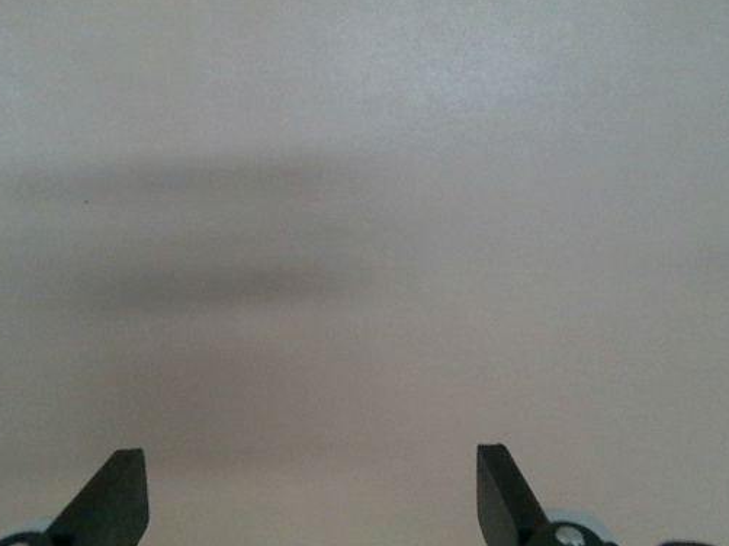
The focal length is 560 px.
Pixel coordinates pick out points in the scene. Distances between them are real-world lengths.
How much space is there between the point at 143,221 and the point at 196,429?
225mm

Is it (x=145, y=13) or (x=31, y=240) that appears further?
(x=31, y=240)

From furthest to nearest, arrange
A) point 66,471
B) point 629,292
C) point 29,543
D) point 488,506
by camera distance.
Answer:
1. point 66,471
2. point 629,292
3. point 488,506
4. point 29,543

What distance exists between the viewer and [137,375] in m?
0.572

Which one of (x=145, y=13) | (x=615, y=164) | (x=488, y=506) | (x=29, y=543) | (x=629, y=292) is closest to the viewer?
(x=29, y=543)

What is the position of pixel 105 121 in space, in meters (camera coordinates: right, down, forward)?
(-0.236, -0.138, 0.499)

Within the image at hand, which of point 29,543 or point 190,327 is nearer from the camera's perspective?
point 29,543

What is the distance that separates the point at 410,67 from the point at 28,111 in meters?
0.348

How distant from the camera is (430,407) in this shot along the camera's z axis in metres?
0.587

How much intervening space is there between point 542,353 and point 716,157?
0.802 feet

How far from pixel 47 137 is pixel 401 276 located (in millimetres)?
355

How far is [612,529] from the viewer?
63.4cm

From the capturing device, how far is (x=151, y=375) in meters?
0.572

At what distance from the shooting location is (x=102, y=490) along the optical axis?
0.413 feet

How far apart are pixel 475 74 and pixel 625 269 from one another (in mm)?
238

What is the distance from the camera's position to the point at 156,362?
56.8 cm

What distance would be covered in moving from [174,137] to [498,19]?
1.007 feet

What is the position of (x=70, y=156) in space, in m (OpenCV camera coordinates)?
(-0.273, -0.108, 0.508)

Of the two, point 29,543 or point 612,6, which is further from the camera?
point 612,6

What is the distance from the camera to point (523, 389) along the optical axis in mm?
583

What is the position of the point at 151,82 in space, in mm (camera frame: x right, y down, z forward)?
(-191, -171, 491)

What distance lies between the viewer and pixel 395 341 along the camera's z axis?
1.857ft

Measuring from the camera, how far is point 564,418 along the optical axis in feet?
1.949
